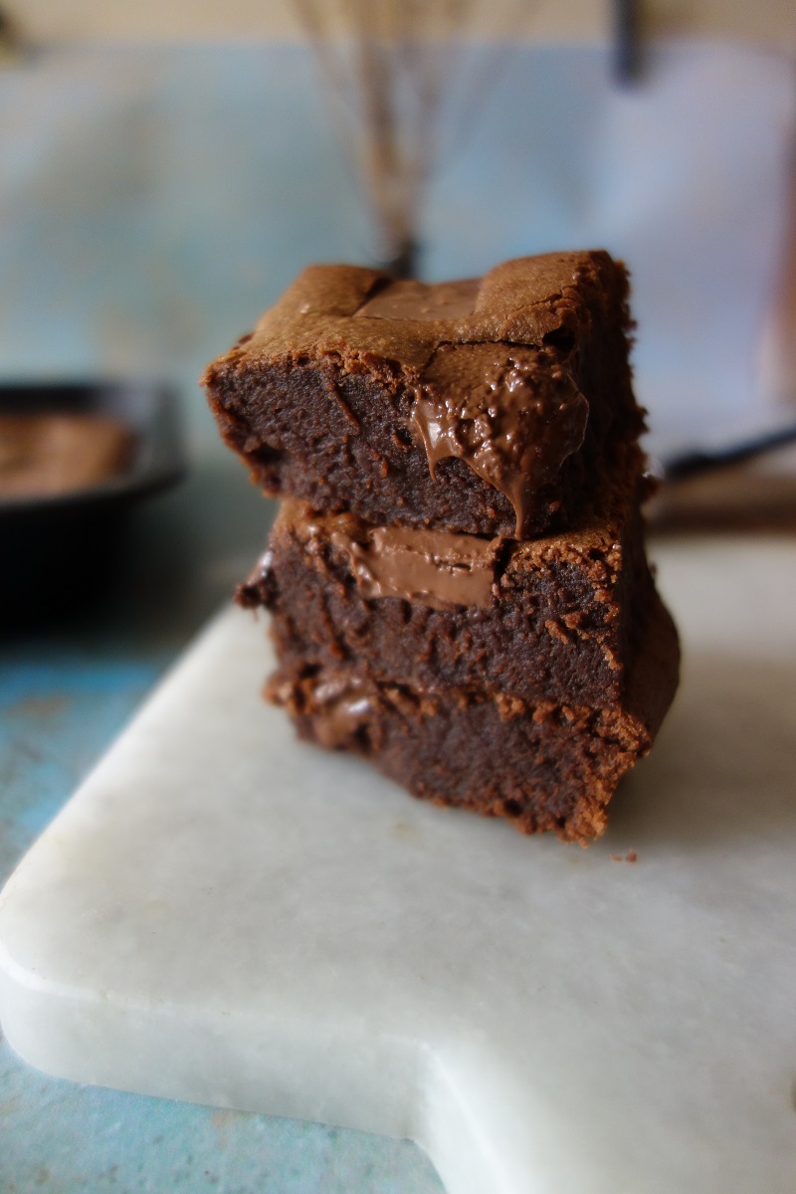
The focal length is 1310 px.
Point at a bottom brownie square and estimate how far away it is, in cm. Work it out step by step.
Location: (492, 735)
Edges: (298, 728), (650, 742)
Size in the image = √((650 - 298)² + (742 - 728)²) = 352 px
True size ≈ 5.6 cm
Distance from the camera = focal length × true size / size in the image = 1310 × 5.6 / 352 = 20.8 cm
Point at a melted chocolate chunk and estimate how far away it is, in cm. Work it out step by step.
Location: (500, 418)
Edges: (424, 372), (569, 454)
Size in the image = √((569 - 424)² + (454 - 372)²) = 167 px
True size ≈ 2.3 cm
Distance from the camera = focal length × true size / size in the image = 1310 × 2.3 / 167 = 18.0 cm
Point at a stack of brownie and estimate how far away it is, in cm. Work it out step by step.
Location: (457, 529)
Edges: (386, 276), (538, 830)
Size in the image = √((538 - 386)² + (830 - 276)²) = 574 px
True size ≈ 8.6 cm
Distance from the camera = focal length × true size / size in the image = 1310 × 8.6 / 574 = 19.6 cm
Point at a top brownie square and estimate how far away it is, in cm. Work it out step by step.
Location: (436, 395)
Edges: (214, 406), (629, 384)
Size in the image = √((629 - 214)² + (406 - 384)²) = 416 px
True size ≈ 6.0 cm
Distance from the camera = focal length × true size / size in the image = 1310 × 6.0 / 416 = 18.9 cm
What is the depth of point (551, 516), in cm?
18.7
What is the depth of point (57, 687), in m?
0.272
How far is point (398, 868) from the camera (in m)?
0.201
